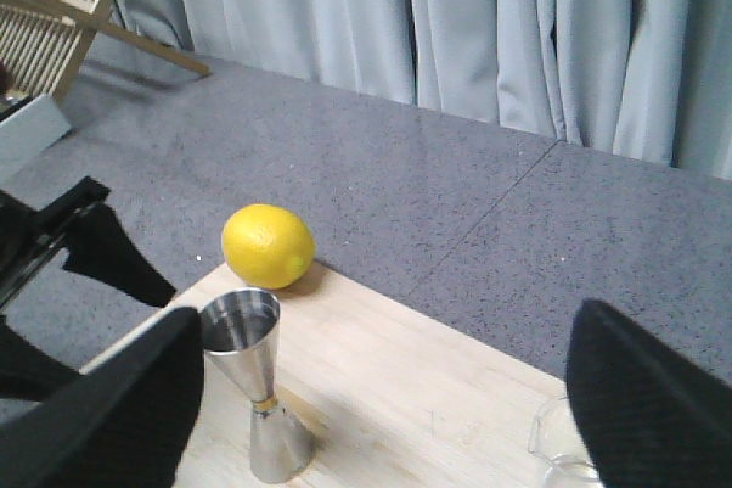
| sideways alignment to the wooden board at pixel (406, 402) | 1.1 cm to the right |
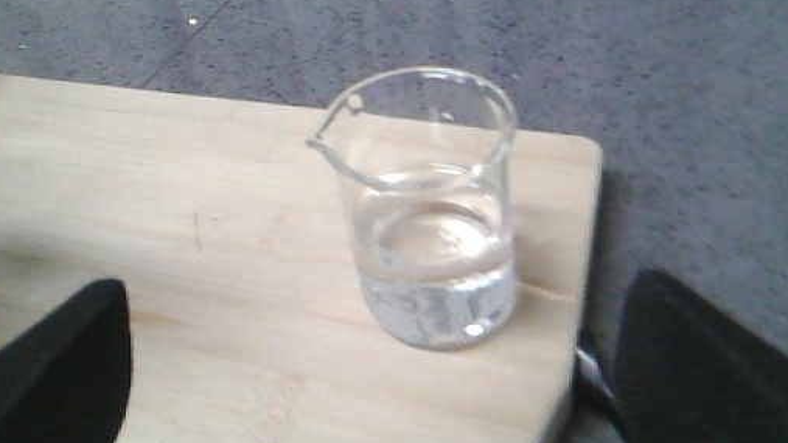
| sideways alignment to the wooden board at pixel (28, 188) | 13.1 cm to the left |
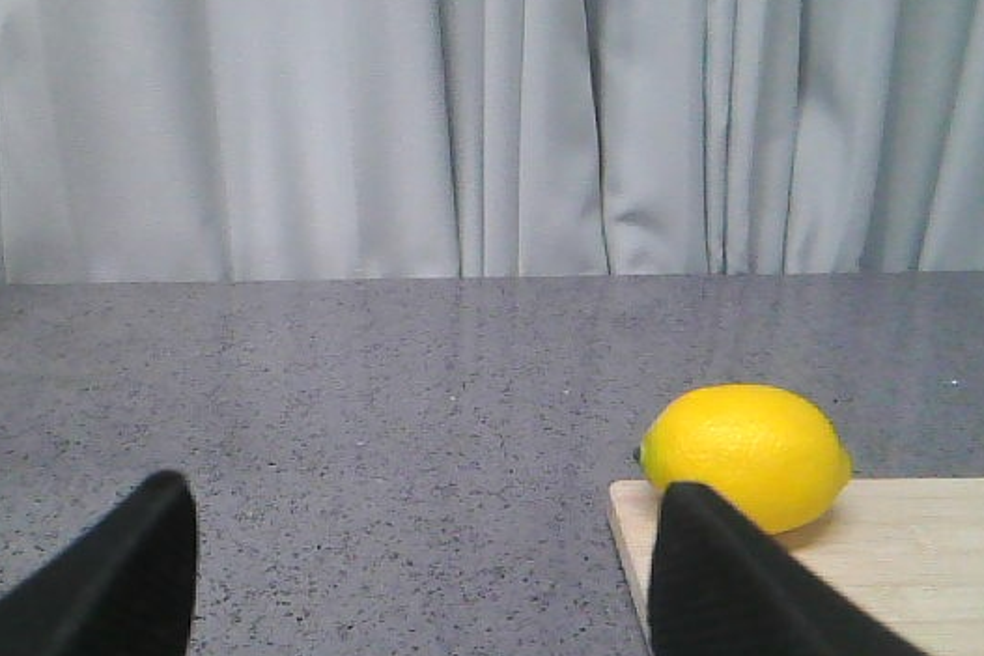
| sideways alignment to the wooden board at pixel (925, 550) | 22.3 cm to the right |
